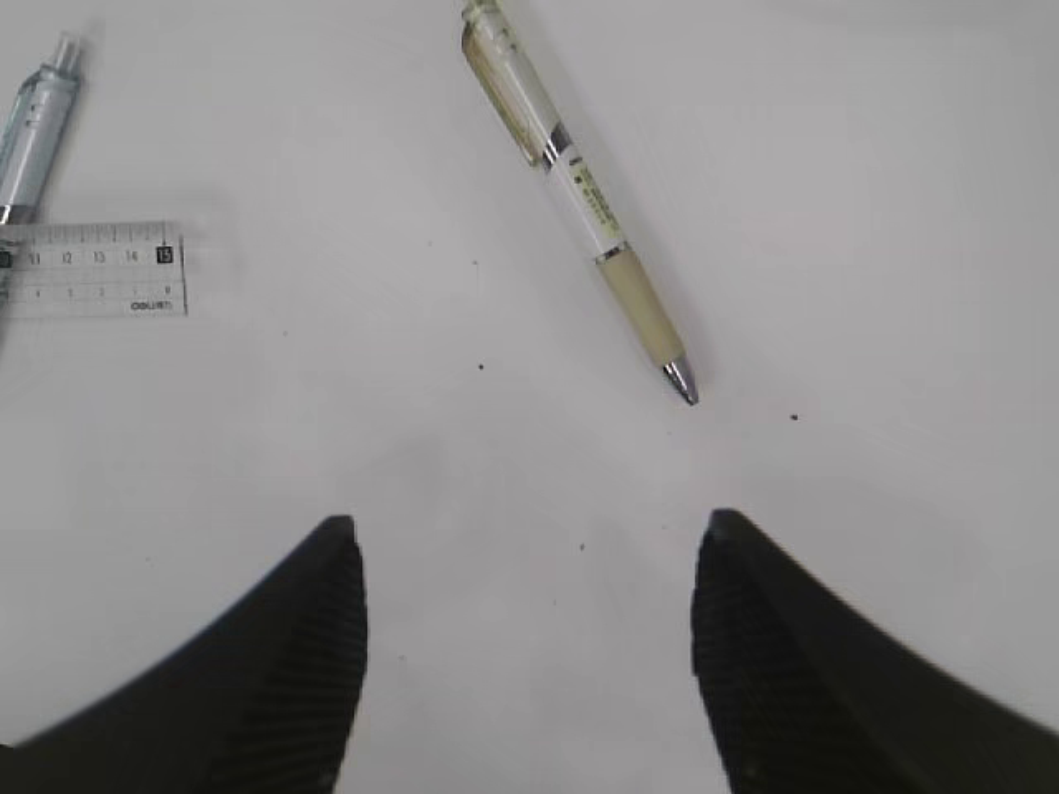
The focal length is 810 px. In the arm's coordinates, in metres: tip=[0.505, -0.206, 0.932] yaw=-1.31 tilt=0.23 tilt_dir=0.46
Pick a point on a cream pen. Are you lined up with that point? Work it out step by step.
Cream pen: pixel (578, 199)
Going straight down, the gripper lands at: (536, 356)
Gap right in the picture ≈ 0.012 m
Gap up in the picture ≈ 0.050 m
Picture right, in the arm's axes = (cos(yaw), sin(yaw)) = (cos(-1.31), sin(-1.31)) = (0.258, -0.966)
Picture up, in the arm's axes = (-sin(yaw), cos(yaw)) = (0.966, 0.258)
Move = gap right * picture right + gap up * picture up = 0.012 * (0.258, -0.966) + 0.050 * (0.966, 0.258) = (0.051, 0.001) m
New position = tip + move = (0.505, -0.206) + (0.051, 0.001) = (0.556, -0.205) m
Length of the move = sqrt(0.051^2 + 0.001^2) = 0.051 m
Lined up (within 0.02 m)? 0.051 >= 0.02, so no
